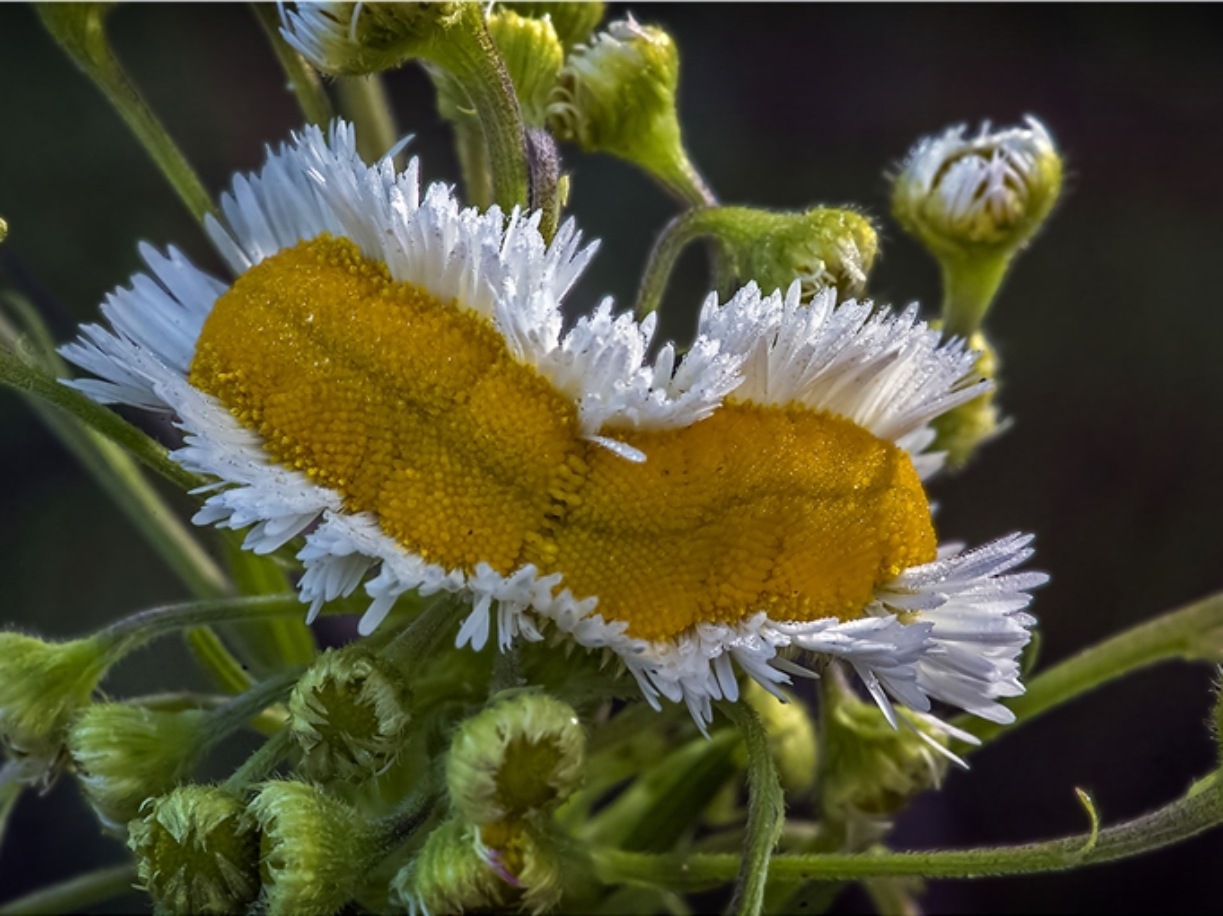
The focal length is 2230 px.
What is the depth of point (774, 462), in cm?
7.2
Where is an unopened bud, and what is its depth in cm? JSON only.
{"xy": [627, 103], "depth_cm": 8.2}
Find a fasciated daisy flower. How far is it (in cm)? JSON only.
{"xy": [566, 442], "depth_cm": 7.1}
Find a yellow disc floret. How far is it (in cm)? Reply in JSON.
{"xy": [536, 469], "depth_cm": 7.0}
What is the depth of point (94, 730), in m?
0.07
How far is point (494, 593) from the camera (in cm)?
6.9
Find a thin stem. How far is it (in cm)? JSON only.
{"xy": [977, 861], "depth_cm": 7.4}
